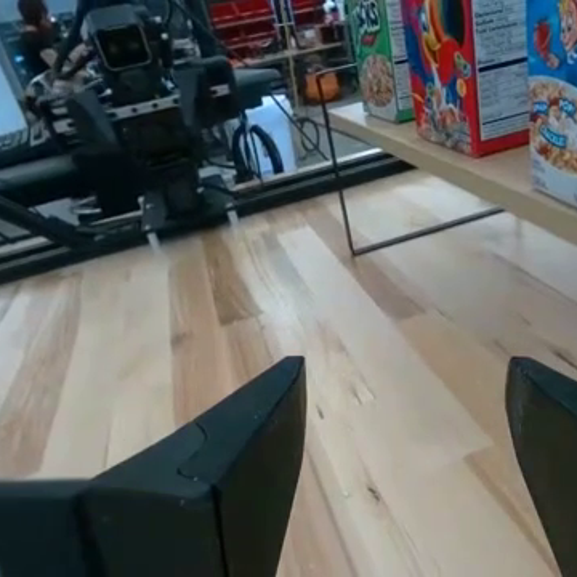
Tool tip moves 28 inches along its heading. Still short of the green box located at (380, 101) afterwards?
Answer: Nope
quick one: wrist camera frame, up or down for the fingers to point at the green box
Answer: Up
